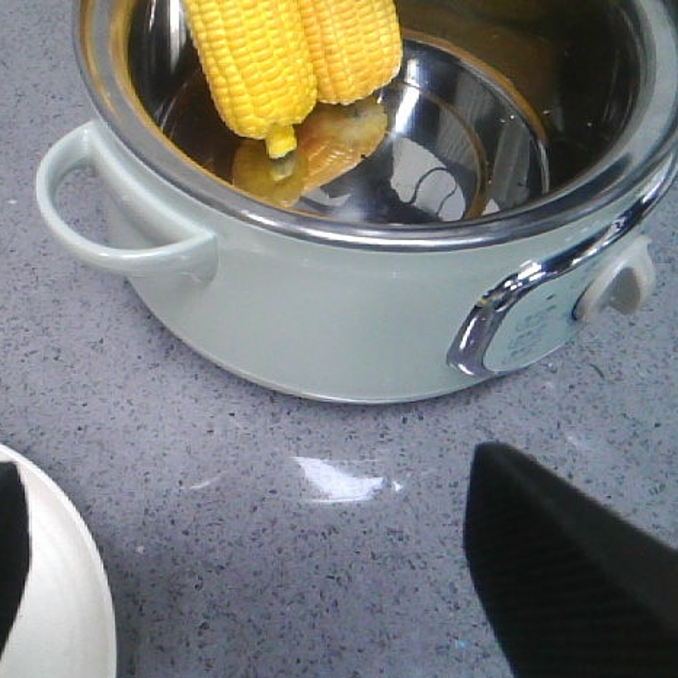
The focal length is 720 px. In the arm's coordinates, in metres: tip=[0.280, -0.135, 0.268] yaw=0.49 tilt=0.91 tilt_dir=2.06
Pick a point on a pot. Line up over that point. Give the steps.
Pot: at (434, 269)
Going straight down, the gripper lands at: (238, 644)
Error right in the image ≈ 0.062 m
Error up in the image ≈ 0.096 m
Image right, in the arm's axes = (cos(yaw), sin(yaw)) = (cos(0.49), sin(0.49)) = (0.882, 0.471)
Image up, in the arm's axes = (-sin(yaw), cos(yaw)) = (-0.471, 0.882)
Move = error right × image right + error up × image up = 0.062 × (0.882, 0.471) + 0.096 × (-0.471, 0.882) = (0.009, 0.114) m
Target = tip + move = (0.280, -0.135) + (0.009, 0.114) = (0.289, -0.021) m
Distance to move = √(0.009² + 0.114²) = 0.114 m
Already lined up (within 0.02 m)? 0.114 ≥ 0.02, so no
